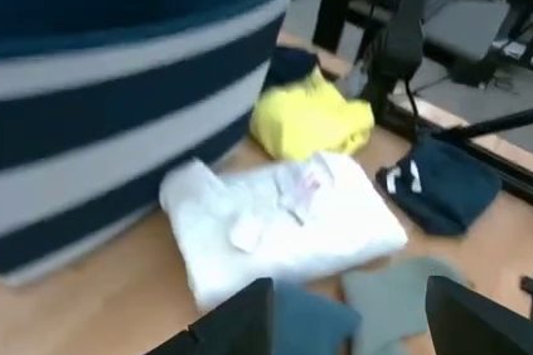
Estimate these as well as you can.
the white cloth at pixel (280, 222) left-right offset relative to the gripper (centimetres; use signs: + is right) = -4.4
fingertips to the white cloth along approach axis (centimetres) = 33.5
